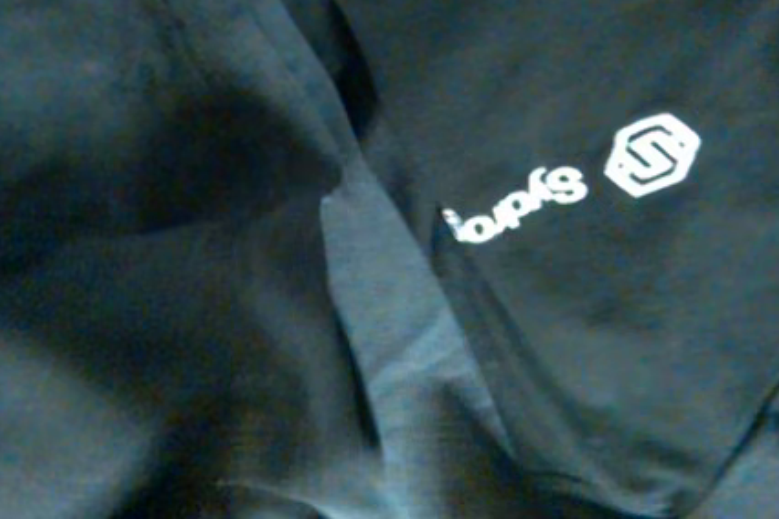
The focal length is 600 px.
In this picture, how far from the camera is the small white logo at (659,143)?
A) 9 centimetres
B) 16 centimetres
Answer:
B) 16 centimetres
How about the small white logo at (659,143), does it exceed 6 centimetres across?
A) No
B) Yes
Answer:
A) No
